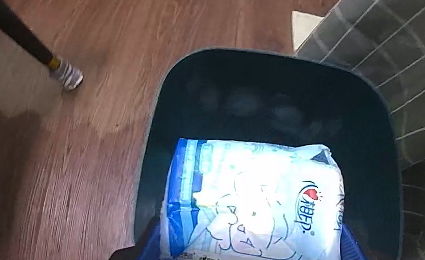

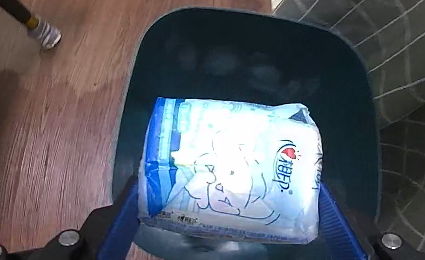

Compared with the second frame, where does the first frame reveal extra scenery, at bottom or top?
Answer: top
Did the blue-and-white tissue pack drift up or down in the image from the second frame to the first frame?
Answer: down
